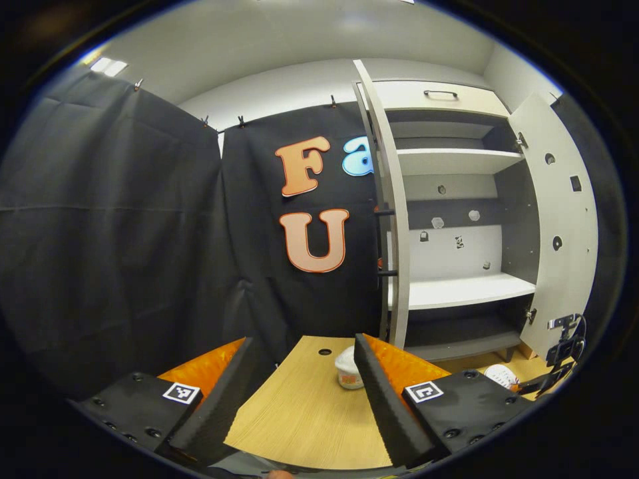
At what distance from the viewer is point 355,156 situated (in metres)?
0.881

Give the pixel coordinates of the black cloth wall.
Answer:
(117, 232)

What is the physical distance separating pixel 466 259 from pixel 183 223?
1.084m

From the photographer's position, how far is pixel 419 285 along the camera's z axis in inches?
25.63

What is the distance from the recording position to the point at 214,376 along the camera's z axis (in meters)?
0.081

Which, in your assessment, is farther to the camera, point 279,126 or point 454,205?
point 279,126

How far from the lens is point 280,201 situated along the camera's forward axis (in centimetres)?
94.3

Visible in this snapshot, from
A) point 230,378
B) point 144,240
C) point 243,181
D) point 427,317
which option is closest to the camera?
point 230,378

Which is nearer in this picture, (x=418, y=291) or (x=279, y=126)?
(x=418, y=291)

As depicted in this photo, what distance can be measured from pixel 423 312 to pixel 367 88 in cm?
80.7

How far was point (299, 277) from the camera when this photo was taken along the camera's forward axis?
3.066ft

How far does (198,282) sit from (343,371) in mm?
615

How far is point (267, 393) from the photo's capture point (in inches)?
18.53

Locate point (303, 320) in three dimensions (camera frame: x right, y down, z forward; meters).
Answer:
(-0.068, 0.432, 0.935)

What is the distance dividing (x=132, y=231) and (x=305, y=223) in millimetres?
678

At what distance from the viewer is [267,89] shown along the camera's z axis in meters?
1.531

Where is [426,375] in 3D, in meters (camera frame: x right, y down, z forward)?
(0.059, 0.080, 0.080)

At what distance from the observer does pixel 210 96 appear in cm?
178.6
